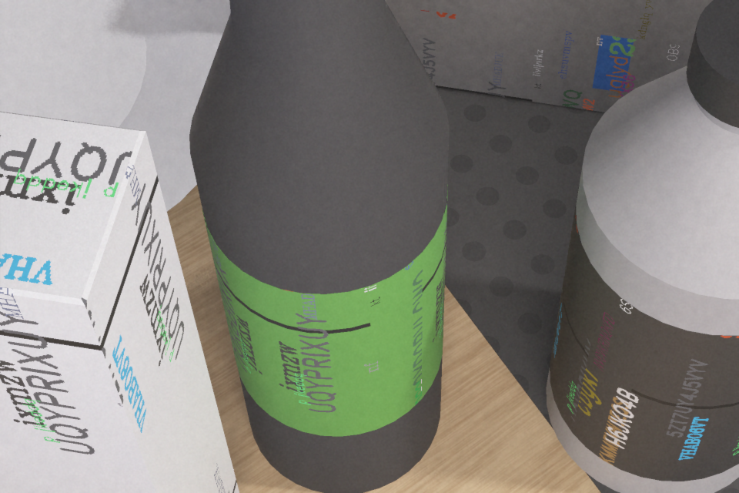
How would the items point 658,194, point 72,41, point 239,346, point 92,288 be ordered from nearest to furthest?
point 92,288 < point 658,194 < point 239,346 < point 72,41

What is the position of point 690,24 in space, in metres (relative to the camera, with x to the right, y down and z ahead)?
(0.104, -0.072, 0.454)

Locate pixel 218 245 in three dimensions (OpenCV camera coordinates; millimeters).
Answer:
(-36, 0, 334)

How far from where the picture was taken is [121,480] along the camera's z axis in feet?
1.020

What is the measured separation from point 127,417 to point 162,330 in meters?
0.024

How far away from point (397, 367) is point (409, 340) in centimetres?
1.1

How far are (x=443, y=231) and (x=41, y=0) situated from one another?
253mm

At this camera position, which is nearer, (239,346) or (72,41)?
(239,346)

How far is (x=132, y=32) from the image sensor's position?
52.2 centimetres

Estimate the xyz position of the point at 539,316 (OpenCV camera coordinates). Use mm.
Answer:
(55, 23, 455)

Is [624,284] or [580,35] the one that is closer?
[624,284]

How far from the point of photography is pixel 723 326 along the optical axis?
332 millimetres

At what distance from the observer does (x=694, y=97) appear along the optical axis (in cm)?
30.7

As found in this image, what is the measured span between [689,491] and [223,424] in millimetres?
142

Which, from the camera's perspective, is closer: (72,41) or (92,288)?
(92,288)

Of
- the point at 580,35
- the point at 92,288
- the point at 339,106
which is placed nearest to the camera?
the point at 92,288

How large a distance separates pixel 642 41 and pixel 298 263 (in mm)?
196

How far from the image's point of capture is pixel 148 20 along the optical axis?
524 millimetres

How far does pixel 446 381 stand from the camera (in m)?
0.443

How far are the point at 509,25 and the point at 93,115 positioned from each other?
0.493 ft

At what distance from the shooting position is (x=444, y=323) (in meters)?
0.455

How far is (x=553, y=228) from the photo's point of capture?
0.474m

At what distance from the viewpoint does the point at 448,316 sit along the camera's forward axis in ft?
1.497
